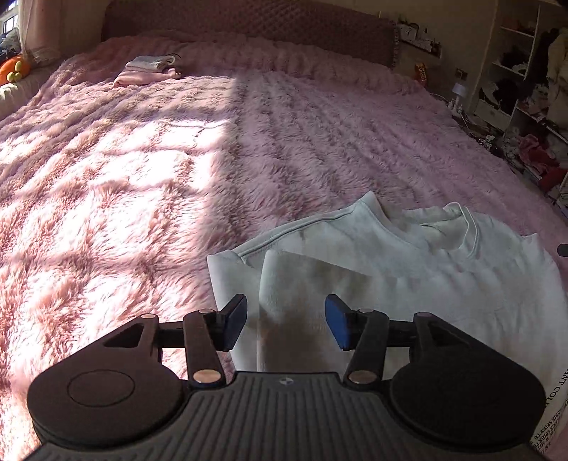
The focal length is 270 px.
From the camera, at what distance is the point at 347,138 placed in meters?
0.518

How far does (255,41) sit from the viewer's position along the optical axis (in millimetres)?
1266

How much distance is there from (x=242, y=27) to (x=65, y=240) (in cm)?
173.6

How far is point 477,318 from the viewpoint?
0.670ft

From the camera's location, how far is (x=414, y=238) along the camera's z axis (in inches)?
11.46

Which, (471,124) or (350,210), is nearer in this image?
(350,210)

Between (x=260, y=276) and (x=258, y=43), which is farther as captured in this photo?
(x=258, y=43)

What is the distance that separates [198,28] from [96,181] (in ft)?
5.353

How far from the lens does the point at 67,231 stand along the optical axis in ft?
0.677

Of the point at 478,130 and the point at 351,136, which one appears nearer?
the point at 351,136

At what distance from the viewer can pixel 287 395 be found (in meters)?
0.054

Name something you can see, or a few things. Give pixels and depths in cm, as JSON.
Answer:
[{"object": "pink furry bedspread", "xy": [142, 184], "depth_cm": 28.5}, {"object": "pale white sweatshirt", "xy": [408, 269], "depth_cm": 25.2}]

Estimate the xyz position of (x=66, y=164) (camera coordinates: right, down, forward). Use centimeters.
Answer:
(-34.0, -11.2, 29.3)

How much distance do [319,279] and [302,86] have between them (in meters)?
0.947

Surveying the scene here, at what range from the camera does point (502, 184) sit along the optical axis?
545 mm

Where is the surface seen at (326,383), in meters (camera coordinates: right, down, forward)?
(0.010, 0.036, 0.058)

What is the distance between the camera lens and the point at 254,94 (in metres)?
0.696

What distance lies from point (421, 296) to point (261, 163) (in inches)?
10.57
